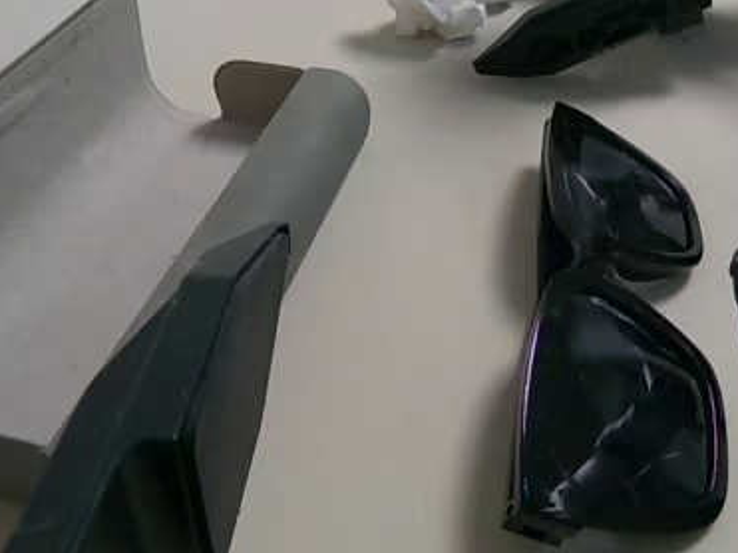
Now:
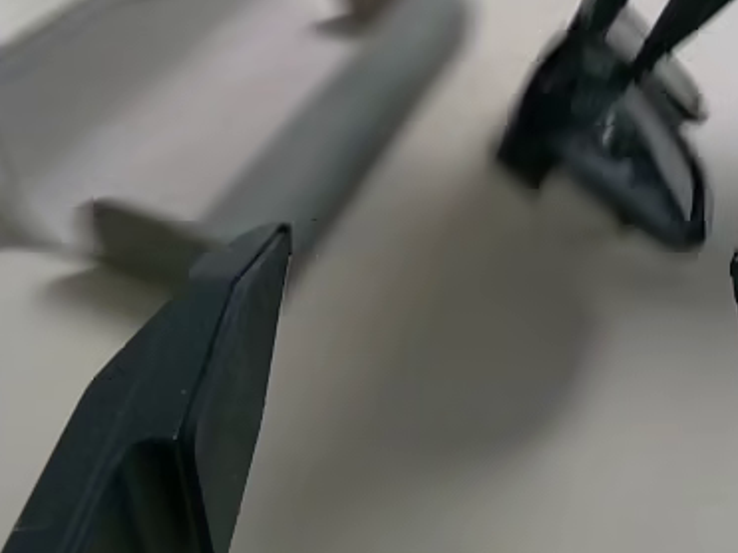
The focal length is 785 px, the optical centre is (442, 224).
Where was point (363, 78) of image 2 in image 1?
[254, 207]
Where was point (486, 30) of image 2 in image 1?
[391, 115]
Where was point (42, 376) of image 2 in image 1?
out of view
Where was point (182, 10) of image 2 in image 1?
[34, 143]
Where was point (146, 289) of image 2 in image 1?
[12, 506]
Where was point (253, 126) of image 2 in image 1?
[135, 266]
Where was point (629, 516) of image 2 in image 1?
out of view
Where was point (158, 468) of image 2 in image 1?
on the gripper
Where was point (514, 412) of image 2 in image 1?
out of view
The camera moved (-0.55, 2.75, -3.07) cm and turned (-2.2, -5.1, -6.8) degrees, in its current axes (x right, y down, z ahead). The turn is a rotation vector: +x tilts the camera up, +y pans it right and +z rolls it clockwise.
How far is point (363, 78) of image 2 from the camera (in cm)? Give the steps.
In image 1: (254, 207)
Lens distortion: small
Without the rotation = (254, 207) rotated by (2.2, 5.1, 6.8) degrees = (331, 160)
Parallax in y = 160 − 78 = 82 px
Pixels from centre = 160 − 224 = -64 px
Depth = (focal length × move down − pixels from centre × move ahead) / parallax = (785 × 2.75 − (-64) × (-3.07)) / 82 = (2158.75 − 196.48) / 82 = 1962.27 / 82 = 23.9 cm
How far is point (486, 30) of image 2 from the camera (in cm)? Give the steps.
In image 1: (391, 115)
Lens distortion: small
Without the rotation = (391, 115) rotated by (2.2, 5.1, 6.8) degrees = (476, 83)
Parallax in y = 83 − 30 = 53 px
Pixels from centre = 83 − 224 = -141 px
Depth = (focal length × move down − pixels from centre × move ahead) / parallax = (785 × 2.75 − (-141) × (-3.07)) / 53 = (2158.75 − 432.87) / 53 = 1725.88 / 53 = 32.6 cm
